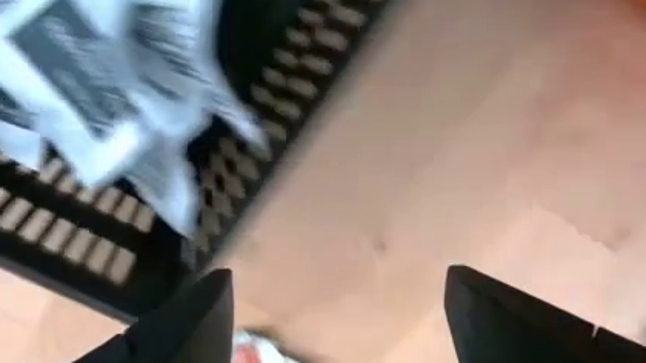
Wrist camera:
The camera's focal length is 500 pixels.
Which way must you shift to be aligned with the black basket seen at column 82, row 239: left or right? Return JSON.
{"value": "left"}
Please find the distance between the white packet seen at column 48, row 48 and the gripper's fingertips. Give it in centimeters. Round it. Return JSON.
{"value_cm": 9}
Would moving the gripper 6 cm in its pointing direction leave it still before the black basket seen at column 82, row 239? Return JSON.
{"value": false}
